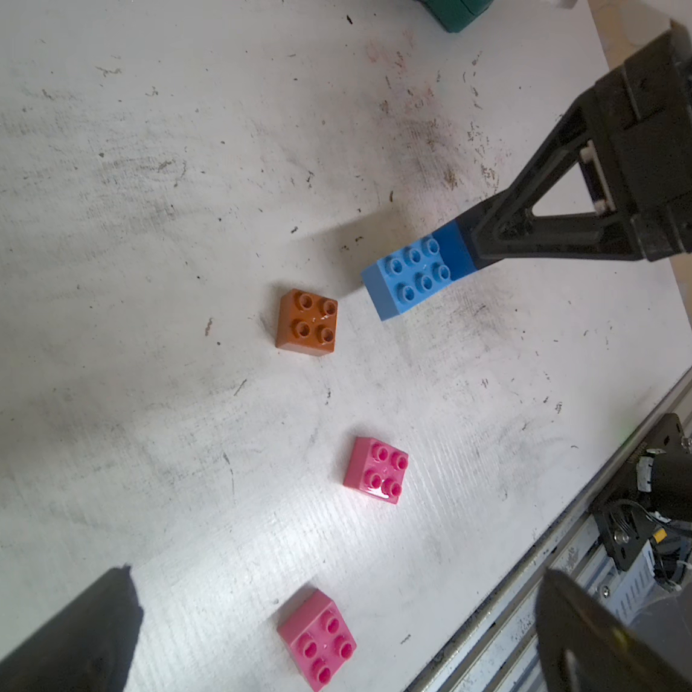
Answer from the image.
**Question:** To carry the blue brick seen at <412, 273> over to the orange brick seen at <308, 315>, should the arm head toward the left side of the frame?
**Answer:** yes

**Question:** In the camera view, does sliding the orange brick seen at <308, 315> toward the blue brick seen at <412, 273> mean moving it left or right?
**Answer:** right

